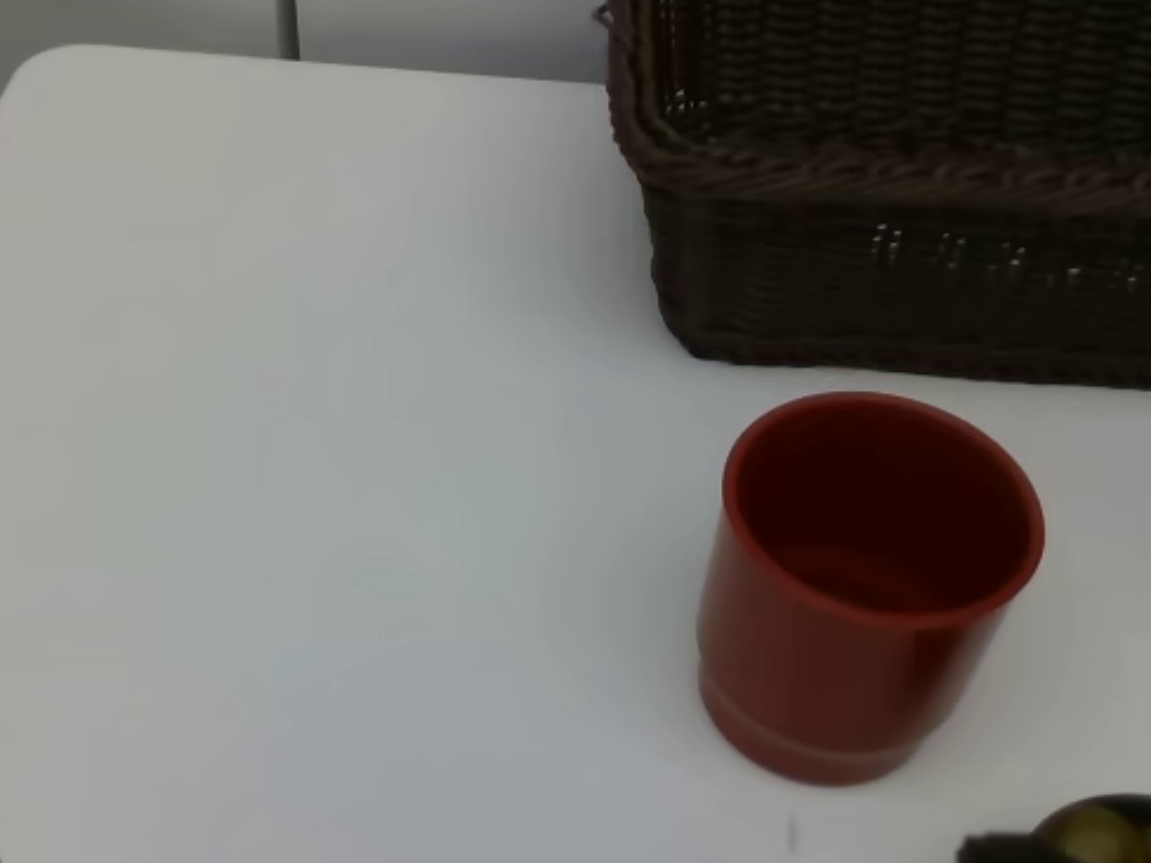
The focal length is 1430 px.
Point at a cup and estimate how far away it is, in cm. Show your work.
Location: (878, 543)
Endpoints: (740, 749), (942, 411)
Span in pixels = √((942 − 740)² + (749 − 411)²) = 394 px
Real span ≈ 10.9 cm
Depth = focal length × real span / span in pixels = 1430 × 10.9 / 394 = 39.6 cm
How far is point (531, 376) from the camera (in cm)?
51.5
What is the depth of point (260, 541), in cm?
46.2
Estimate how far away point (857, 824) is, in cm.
40.4
